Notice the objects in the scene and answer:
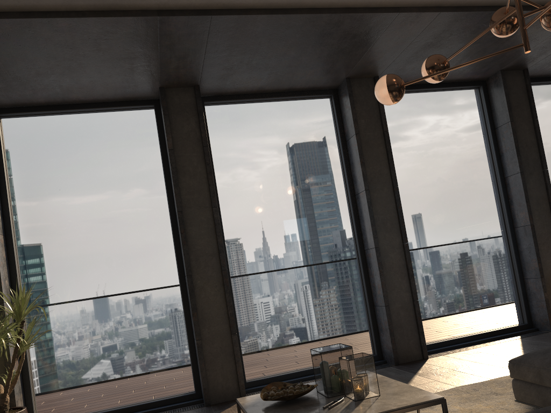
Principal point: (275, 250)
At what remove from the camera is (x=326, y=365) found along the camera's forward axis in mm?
2721

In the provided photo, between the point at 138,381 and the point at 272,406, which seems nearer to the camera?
the point at 272,406

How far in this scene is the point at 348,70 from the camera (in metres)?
4.79

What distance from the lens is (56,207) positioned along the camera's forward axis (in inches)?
176

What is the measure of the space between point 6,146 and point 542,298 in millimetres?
5743

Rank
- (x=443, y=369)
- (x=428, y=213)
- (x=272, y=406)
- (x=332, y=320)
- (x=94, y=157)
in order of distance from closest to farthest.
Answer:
(x=272, y=406)
(x=443, y=369)
(x=94, y=157)
(x=332, y=320)
(x=428, y=213)

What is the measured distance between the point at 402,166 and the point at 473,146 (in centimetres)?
97

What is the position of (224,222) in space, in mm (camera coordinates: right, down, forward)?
(-515, -281, 4816)

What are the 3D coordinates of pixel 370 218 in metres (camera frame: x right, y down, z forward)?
(0.97, -0.33, 4.87)

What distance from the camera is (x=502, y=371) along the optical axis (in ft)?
12.8

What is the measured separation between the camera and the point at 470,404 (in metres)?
3.15

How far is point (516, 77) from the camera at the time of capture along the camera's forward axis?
5.51 meters

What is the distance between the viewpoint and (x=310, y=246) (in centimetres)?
500

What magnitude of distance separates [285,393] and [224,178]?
8.74 ft

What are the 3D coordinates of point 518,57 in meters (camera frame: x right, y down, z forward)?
(2.63, -2.09, 5.15)

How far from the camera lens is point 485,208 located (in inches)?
218

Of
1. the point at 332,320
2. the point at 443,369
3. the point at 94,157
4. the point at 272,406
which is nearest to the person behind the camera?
the point at 272,406

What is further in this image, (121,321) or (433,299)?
(433,299)

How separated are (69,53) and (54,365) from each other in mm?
2687

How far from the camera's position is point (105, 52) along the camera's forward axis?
3.75 m

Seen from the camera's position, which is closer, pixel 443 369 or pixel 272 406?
pixel 272 406

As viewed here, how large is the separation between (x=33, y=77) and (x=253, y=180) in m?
2.16

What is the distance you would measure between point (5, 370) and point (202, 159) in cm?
250
